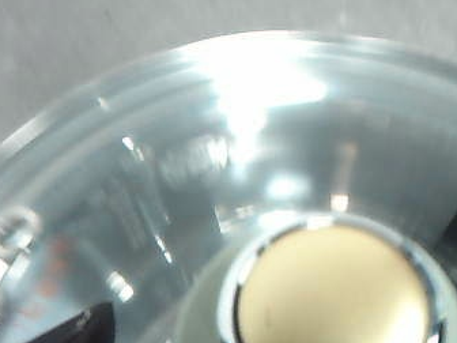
What left-right shift would put the TCP in line with the pale green knob at column 333, row 328? right: 0.6 centimetres
Let me know the depth of the pale green knob at column 333, row 328. approx. 12.3 centimetres
